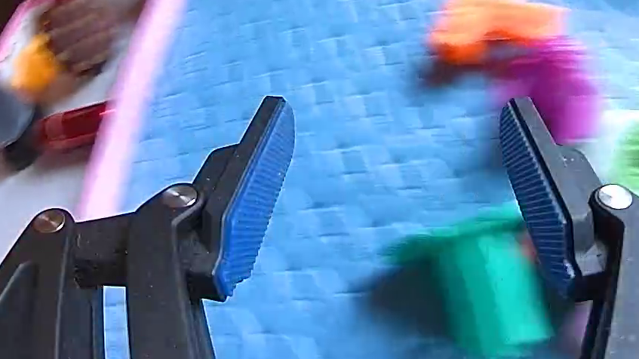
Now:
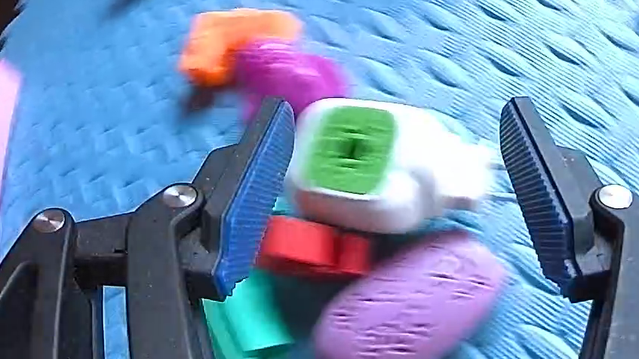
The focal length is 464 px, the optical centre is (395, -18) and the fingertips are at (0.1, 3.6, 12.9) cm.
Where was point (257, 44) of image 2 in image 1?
[537, 38]
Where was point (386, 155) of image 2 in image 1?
out of view
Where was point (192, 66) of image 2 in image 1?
[442, 40]
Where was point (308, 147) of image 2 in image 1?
[615, 152]
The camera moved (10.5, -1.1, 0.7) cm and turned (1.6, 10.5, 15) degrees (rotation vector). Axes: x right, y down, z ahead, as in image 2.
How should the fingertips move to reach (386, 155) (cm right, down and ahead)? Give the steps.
Same point in image 1: out of view, so can't triangulate
Depth ≈ 15.6 cm
Right of the camera ≈ -0.3 cm
Down from the camera ≈ 6.1 cm
Offset = (right, down, depth) - fingertips = (-0.3, 6.1, 15.6) - (0.1, 3.6, 12.9) = (-0.4, 2.5, 2.7) cm
Between the fingers? no
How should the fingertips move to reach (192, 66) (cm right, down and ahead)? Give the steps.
Same point in image 1: (442, 40)
Lens distortion: too large to triangulate
Depth ≈ 23.8 cm
Right of the camera ≈ -11.4 cm
Down from the camera ≈ 4.7 cm
Offset = (right, down, depth) - fingertips = (-11.4, 4.7, 23.8) - (0.1, 3.6, 12.9) = (-11.5, 1.1, 10.9) cm
Between the fingers? no
